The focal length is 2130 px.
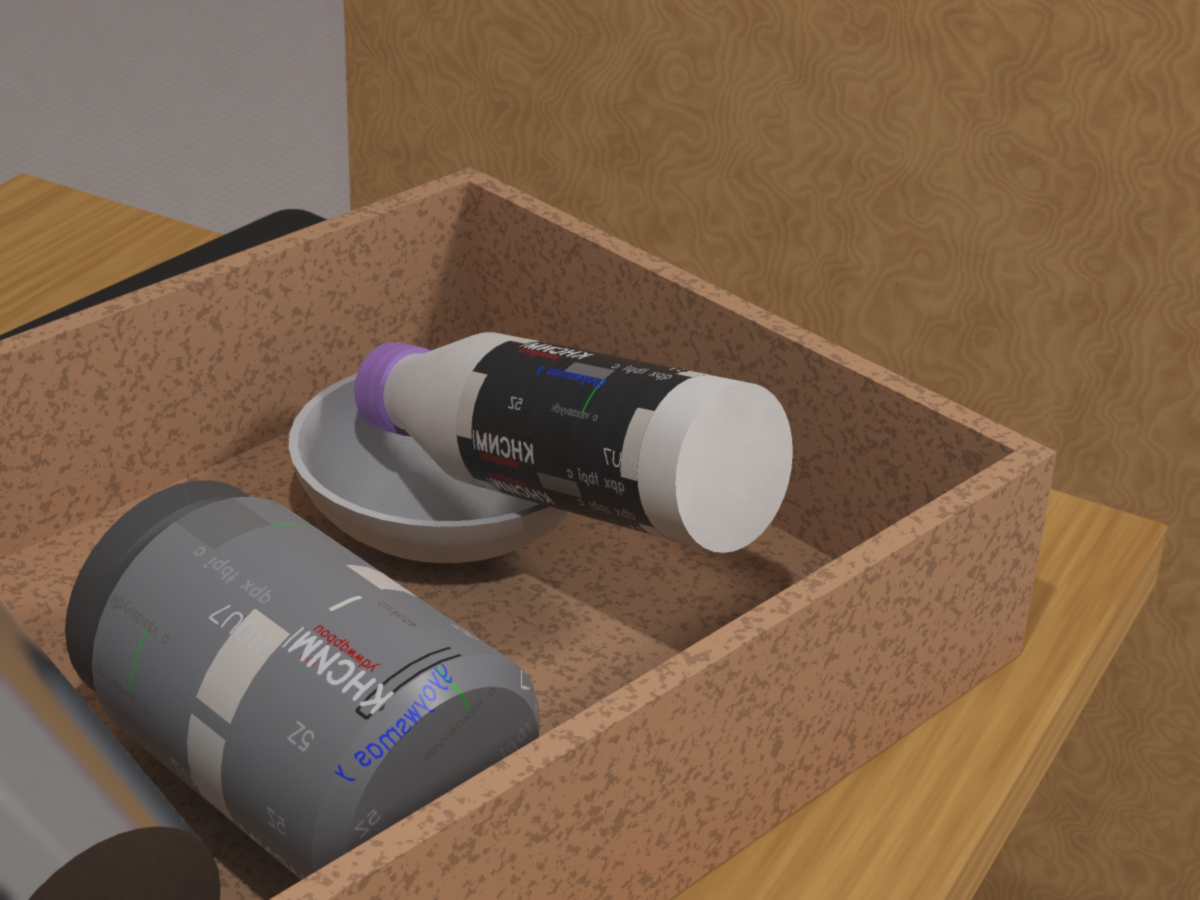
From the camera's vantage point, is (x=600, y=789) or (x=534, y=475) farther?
(x=534, y=475)

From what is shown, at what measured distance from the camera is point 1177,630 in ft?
3.497

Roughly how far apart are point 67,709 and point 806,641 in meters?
0.192

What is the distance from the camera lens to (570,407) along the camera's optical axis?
0.624m

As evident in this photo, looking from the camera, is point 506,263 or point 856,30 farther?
point 856,30

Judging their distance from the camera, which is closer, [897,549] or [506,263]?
[897,549]

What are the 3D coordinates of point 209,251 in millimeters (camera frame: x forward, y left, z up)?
(881, 161, 82)

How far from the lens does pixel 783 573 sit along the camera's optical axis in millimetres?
697

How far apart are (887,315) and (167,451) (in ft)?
1.490

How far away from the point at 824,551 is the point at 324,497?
0.166 metres

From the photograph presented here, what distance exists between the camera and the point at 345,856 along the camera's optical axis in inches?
18.76

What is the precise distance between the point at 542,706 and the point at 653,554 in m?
0.087

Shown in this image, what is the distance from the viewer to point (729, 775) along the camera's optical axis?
56.9 cm

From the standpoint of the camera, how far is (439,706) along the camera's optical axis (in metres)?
0.525

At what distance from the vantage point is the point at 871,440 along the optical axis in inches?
26.46

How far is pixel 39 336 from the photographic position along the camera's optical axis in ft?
2.190

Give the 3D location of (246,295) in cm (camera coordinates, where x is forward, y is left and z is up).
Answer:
(71.9, 11.9, 5.2)
